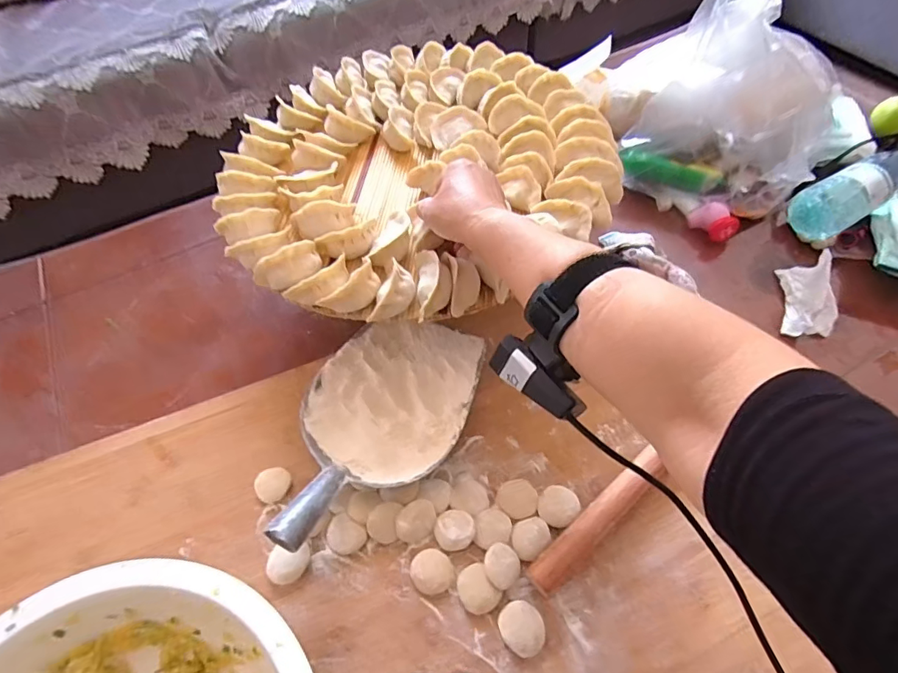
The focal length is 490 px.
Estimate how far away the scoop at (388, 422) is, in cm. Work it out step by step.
Edge pixels: (371, 324), (295, 552)
Actual size: about 22.9 cm
Size in pixels = sqrt((371 - 295)^2 + (552 - 324)^2) = 240 px
Depth = focal length * actual size / size in pixels = 490 * 22.9 / 240 = 46.8 cm
